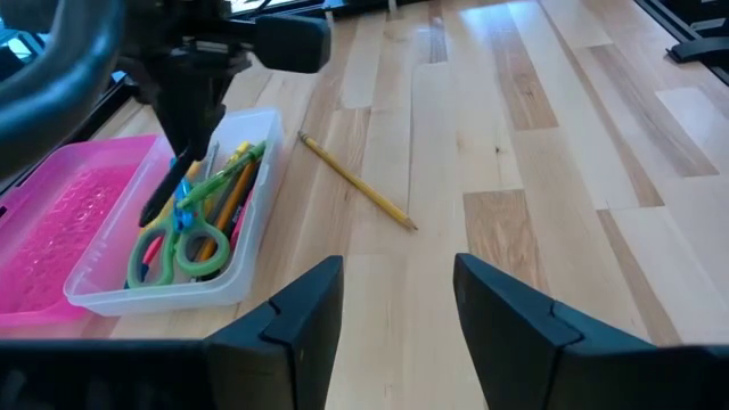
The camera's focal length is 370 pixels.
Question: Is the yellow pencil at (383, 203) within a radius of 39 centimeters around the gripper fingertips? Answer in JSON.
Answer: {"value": true}

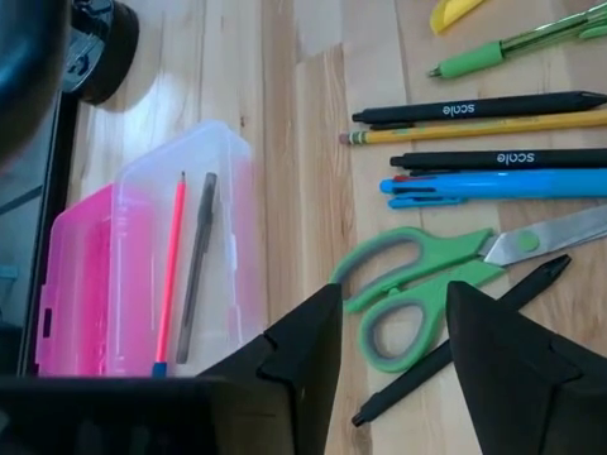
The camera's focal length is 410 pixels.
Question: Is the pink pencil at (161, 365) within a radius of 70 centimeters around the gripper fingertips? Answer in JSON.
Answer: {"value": true}

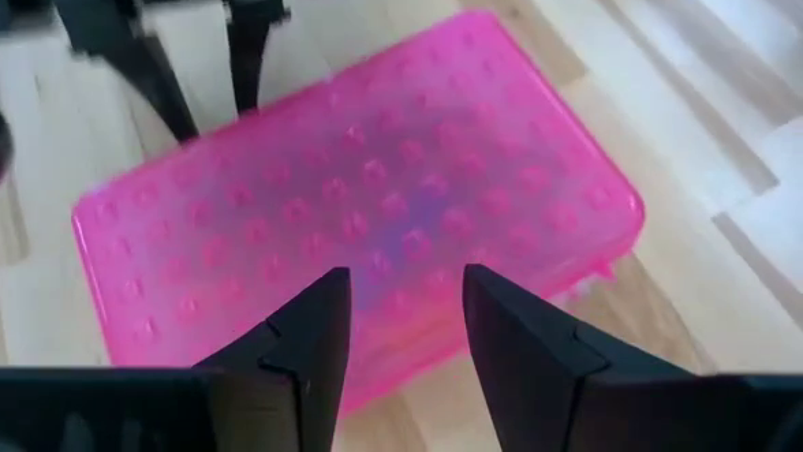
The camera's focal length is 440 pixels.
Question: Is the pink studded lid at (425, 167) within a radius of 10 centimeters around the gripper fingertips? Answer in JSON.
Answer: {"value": true}

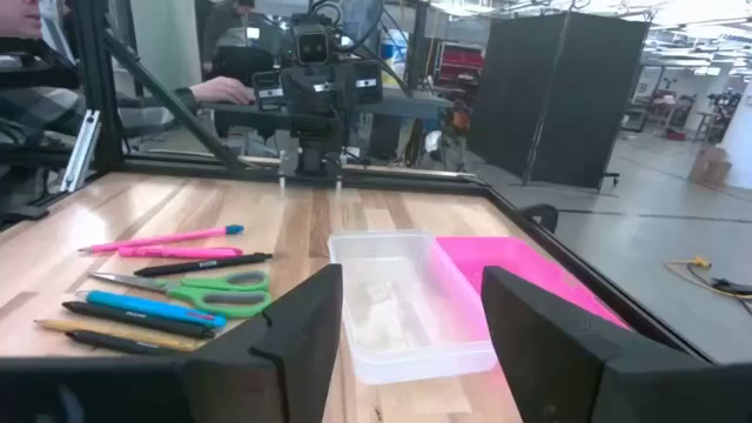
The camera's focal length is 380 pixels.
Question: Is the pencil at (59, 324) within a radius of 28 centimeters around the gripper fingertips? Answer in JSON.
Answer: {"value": false}

